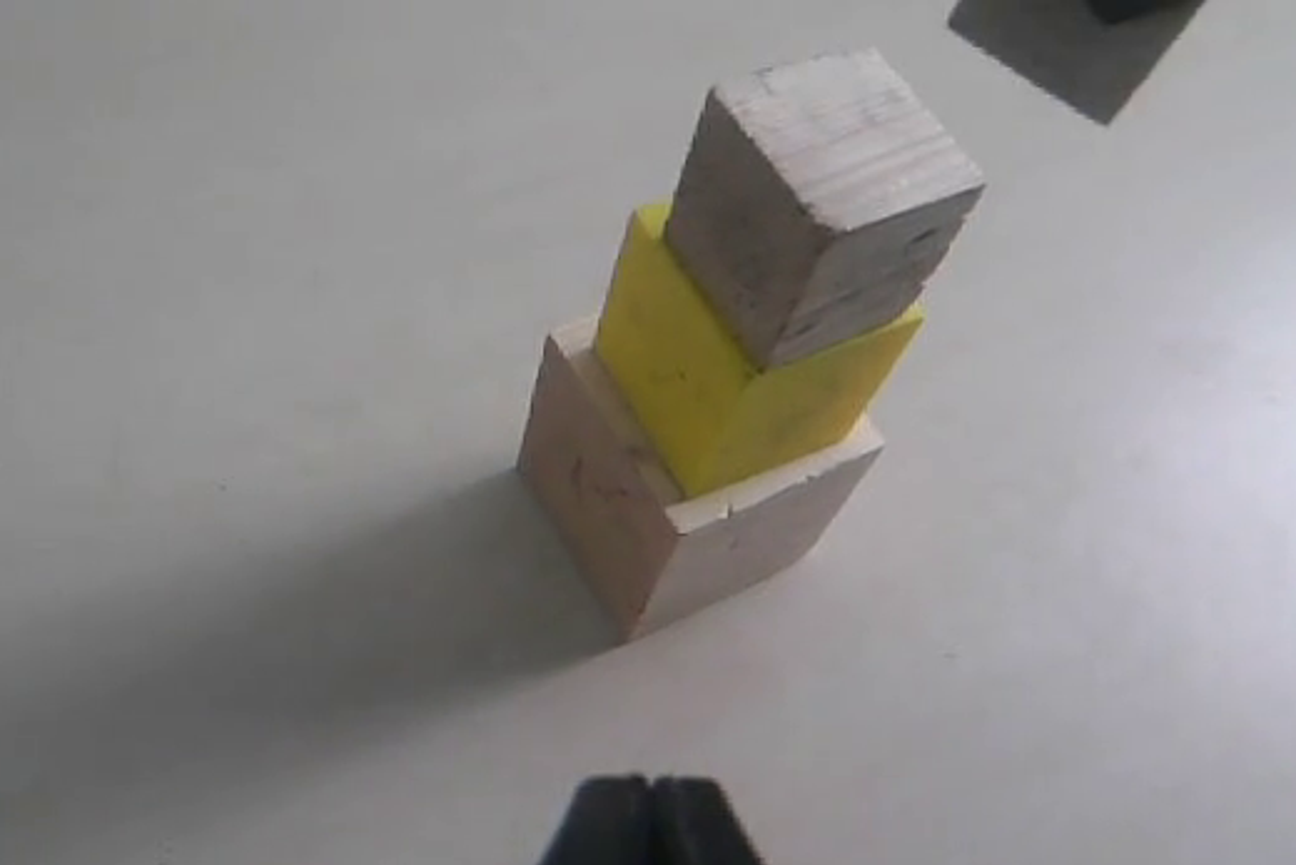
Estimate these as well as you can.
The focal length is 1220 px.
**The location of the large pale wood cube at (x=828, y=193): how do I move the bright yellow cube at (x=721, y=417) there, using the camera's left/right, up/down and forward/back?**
2.1 centimeters right; 4.4 centimeters up; 5.2 centimeters back

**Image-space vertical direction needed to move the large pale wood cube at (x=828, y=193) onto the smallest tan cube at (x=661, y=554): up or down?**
down

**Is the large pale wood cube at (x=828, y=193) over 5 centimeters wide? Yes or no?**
yes

